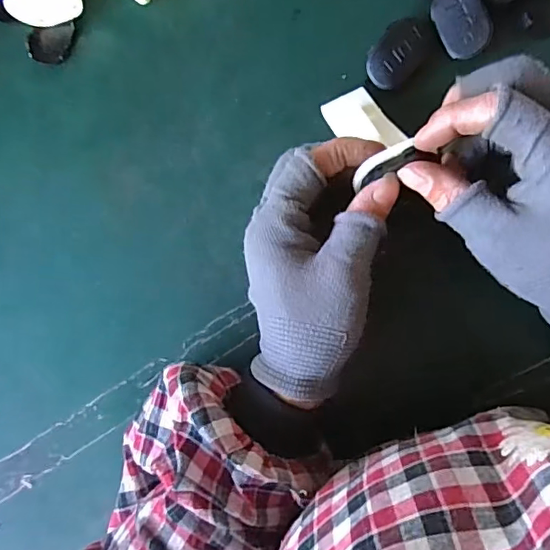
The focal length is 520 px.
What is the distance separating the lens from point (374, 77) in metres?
0.315

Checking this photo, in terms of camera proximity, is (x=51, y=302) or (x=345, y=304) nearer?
(x=345, y=304)

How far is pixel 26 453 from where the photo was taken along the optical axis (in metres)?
0.364

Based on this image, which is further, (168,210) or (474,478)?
(168,210)

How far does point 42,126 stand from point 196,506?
276 millimetres

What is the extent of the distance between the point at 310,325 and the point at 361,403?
335 millimetres

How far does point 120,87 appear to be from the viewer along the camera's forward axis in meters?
0.351

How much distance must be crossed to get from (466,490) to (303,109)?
0.775 ft

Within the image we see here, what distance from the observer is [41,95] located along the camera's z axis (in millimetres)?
363

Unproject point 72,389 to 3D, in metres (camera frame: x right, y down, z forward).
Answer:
(-0.138, 0.077, 0.360)

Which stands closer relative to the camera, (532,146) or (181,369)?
(532,146)

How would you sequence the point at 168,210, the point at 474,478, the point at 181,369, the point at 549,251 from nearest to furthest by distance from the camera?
the point at 474,478 < the point at 549,251 < the point at 181,369 < the point at 168,210

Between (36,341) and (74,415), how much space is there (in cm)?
5.8

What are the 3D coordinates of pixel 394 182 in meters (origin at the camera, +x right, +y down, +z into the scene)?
(0.061, -0.047, 0.260)

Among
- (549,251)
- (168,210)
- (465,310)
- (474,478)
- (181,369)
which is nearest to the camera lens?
(474,478)

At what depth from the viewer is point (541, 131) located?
0.216 metres

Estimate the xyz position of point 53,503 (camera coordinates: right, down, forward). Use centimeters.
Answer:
(-15.0, 15.4, 36.2)

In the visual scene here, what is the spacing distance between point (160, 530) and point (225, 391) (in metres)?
0.081

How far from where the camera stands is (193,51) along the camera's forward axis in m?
0.343

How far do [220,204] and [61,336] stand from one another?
0.145m

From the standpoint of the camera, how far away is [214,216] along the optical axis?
1.110ft

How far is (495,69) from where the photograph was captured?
238 mm

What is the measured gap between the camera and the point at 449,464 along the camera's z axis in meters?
0.216
